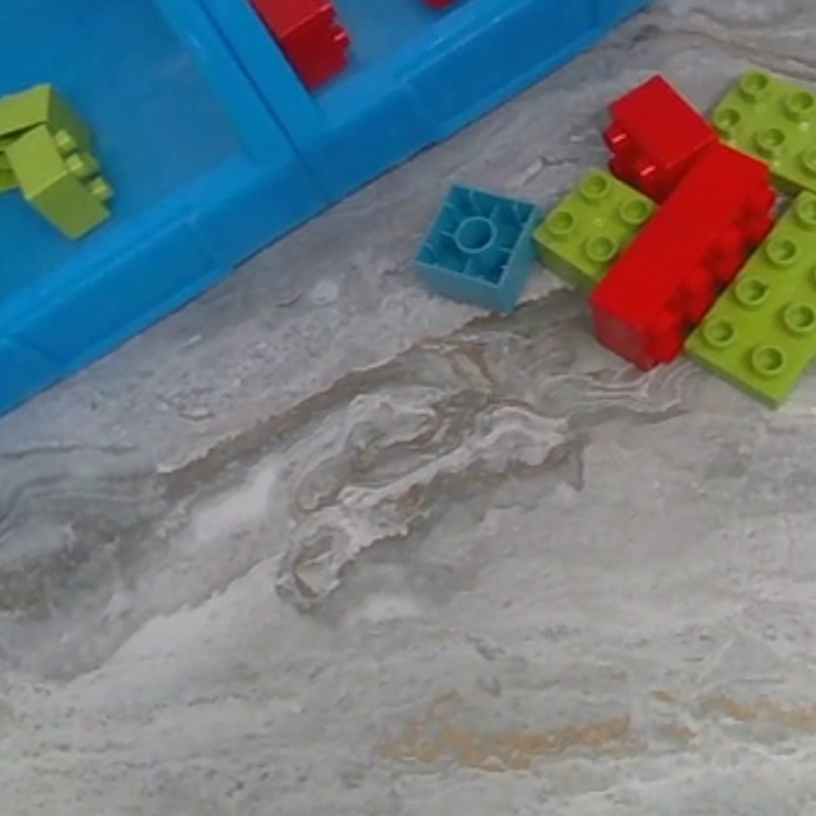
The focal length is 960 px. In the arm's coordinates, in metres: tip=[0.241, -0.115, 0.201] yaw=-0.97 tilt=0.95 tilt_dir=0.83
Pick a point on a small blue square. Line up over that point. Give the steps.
Small blue square: at (476, 242)
Where the gripper would land: (621, 797)
Error right in the image ≈ -0.028 m
Error up in the image ≈ 0.167 m
Image right, in the arm's axes = (cos(yaw), sin(yaw)) = (cos(-0.97), sin(-0.97)) = (0.565, -0.825)
Image up, in the arm's axes = (-sin(yaw), cos(yaw)) = (0.825, 0.565)
Move = error right × image right + error up × image up = -0.028 × (0.565, -0.825) + 0.167 × (0.825, 0.565) = (0.122, 0.117) m
New position = tip + move = (0.241, -0.115) + (0.122, 0.117) = (0.363, 0.002) m
Distance to move = √(0.122² + 0.117²) = 0.169 m
Lined up to begin with (within 0.02 m)? 0.169 ≥ 0.02, so no
